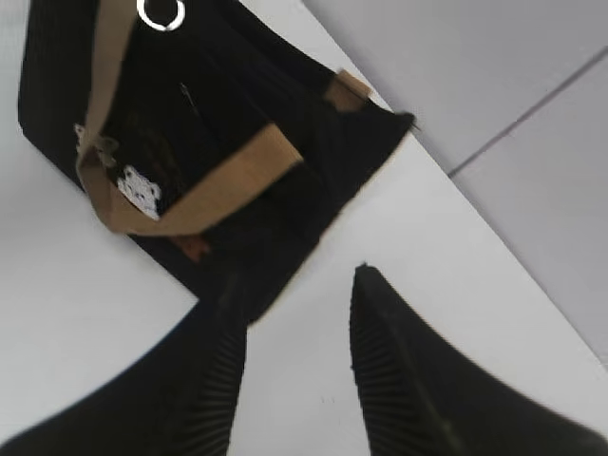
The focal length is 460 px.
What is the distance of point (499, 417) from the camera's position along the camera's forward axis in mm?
62

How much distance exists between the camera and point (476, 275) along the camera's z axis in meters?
0.507

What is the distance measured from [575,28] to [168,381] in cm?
47.9

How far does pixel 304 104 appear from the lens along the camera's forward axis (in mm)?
274

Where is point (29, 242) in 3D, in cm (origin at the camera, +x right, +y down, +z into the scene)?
(-21.4, 2.5, 36.3)

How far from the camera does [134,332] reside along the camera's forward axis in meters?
0.362

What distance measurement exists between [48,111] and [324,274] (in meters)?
0.264

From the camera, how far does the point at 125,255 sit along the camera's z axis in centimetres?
38.4

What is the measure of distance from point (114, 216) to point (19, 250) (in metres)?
0.081

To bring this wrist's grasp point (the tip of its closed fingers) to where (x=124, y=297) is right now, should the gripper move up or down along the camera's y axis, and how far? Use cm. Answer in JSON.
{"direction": "down", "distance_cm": 4.3}

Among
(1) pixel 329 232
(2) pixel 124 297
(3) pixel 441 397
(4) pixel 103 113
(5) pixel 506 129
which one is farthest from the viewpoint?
(5) pixel 506 129

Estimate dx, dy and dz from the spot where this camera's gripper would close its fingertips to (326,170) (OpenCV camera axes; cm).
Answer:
(1.3, -5.0, 16.4)

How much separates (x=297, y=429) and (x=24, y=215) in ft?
0.903

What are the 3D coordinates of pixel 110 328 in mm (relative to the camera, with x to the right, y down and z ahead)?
(-149, 89, 357)

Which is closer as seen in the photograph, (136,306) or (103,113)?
(103,113)

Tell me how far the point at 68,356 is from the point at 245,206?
0.587 feet

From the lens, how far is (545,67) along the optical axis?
0.456 meters

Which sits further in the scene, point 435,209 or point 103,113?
point 435,209

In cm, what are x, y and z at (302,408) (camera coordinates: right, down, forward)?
(-0.3, 16.1, 38.3)

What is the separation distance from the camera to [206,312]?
0.307 ft

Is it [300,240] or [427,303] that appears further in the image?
[427,303]

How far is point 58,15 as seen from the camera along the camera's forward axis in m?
0.283

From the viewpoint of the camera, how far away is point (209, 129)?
28.6 centimetres

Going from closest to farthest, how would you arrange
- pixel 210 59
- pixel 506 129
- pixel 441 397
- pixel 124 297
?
1. pixel 441 397
2. pixel 210 59
3. pixel 124 297
4. pixel 506 129

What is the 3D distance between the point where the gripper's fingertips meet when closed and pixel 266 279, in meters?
0.201

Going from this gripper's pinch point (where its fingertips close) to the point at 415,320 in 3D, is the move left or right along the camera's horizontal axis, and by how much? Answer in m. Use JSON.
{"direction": "right", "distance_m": 0.023}

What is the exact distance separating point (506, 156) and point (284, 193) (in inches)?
13.46
